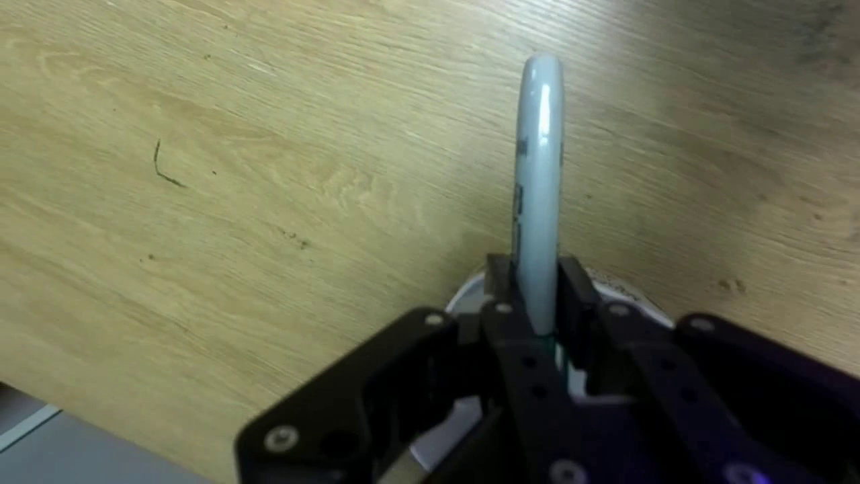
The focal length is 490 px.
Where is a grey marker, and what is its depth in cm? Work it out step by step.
Pixel: (541, 88)
Edges: (514, 193), (559, 195)
Size in the image = √((559 - 514)² + (195 - 193)²) = 45 px
Real size ≈ 1.4 cm
Depth = focal length × real size / size in the image = 490 × 1.4 / 45 = 15.2 cm
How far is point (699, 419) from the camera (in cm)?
8.2
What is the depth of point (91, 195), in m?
0.40
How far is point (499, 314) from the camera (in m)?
0.12
